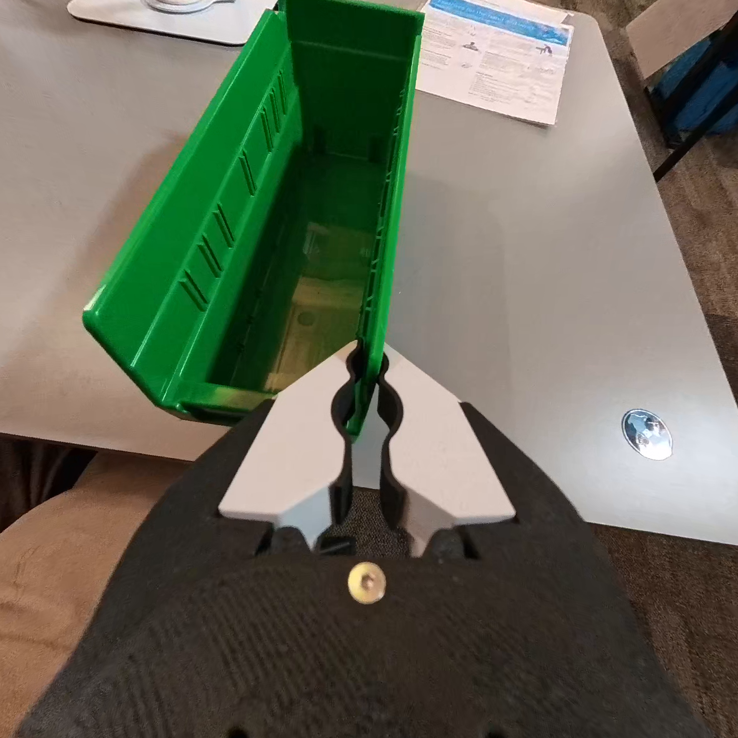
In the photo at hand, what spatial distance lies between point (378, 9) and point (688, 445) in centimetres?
37.6

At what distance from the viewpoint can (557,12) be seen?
485 mm

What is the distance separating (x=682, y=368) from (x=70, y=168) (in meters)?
0.54

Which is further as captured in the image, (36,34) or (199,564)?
(36,34)

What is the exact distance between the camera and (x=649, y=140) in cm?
167.3

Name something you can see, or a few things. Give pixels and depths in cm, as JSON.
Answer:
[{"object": "single green bin", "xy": [255, 247], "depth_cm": 21.9}, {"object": "printed sheet", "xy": [495, 60], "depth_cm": 41.0}]

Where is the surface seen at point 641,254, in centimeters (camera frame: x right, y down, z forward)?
(25.2, -10.5, 28.6)

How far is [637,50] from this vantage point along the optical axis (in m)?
1.73

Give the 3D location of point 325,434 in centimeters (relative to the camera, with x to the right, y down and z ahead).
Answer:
(-1.2, 1.7, 8.3)

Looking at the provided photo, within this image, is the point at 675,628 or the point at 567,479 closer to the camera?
the point at 567,479

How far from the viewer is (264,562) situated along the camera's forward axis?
52 millimetres

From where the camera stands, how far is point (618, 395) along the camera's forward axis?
22.6cm

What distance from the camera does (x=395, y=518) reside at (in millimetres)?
77

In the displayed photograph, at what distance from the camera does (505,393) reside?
0.22 meters

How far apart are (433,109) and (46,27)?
0.46m

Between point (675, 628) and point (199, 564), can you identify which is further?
point (675, 628)

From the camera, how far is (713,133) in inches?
68.63

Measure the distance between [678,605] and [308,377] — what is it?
49.17 inches
